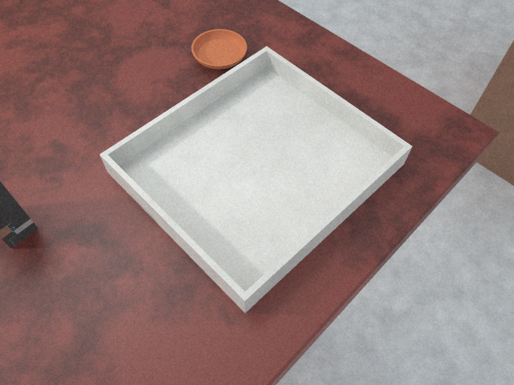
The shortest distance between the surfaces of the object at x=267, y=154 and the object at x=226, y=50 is 1.6 cm.
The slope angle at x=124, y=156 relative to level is 89°.
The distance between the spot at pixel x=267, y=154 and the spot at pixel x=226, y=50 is 14.2 cm.
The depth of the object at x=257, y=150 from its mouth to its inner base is 2.0 cm.
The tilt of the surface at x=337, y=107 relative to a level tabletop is 90°.
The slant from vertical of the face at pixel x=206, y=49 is 89°.
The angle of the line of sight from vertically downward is 33°.
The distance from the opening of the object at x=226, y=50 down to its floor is 0.8 cm.
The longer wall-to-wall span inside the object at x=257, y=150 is 18.2 cm.
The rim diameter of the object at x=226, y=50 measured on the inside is 5.2 cm.
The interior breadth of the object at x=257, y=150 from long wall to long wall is 16.2 cm.
